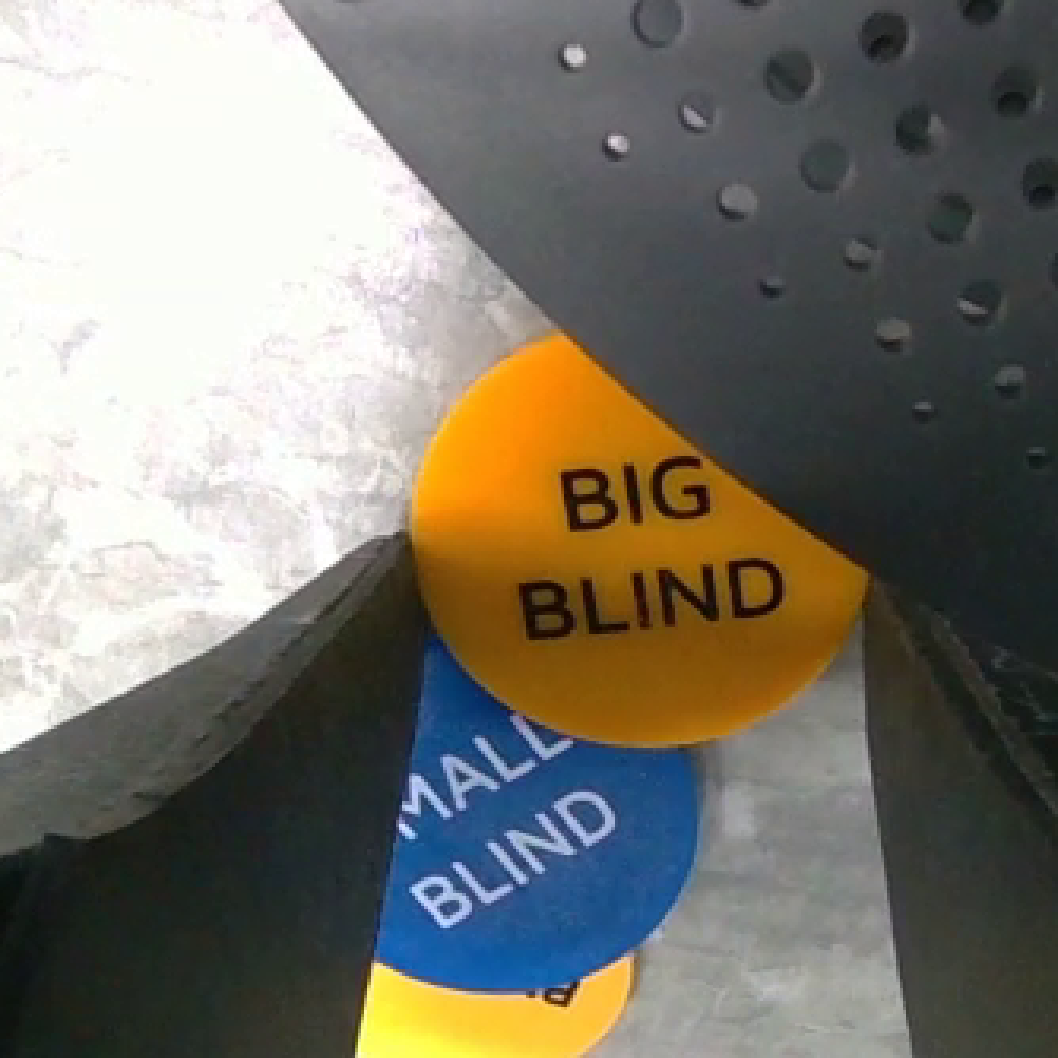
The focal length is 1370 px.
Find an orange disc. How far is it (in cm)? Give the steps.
Position in the image: (641, 609)
Opposite edges: (435, 441), (773, 708)
Apparent size = √((773 - 435)² + (708 - 441)²) = 431 px
Real size ≈ 4.6 cm
Distance from the camera = focal length × real size / apparent size = 1370 × 4.6 / 431 = 14.6 cm
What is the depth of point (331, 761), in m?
0.110
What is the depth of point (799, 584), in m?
0.143
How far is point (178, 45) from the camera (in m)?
0.130
